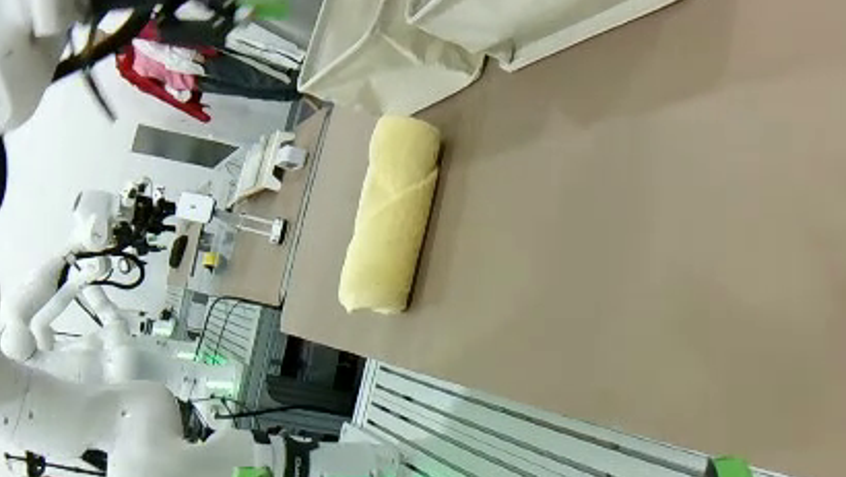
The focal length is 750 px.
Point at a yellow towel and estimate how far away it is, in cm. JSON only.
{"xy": [382, 255], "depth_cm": 77.9}
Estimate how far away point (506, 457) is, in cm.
83.6
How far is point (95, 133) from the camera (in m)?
4.12
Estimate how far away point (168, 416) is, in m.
0.90
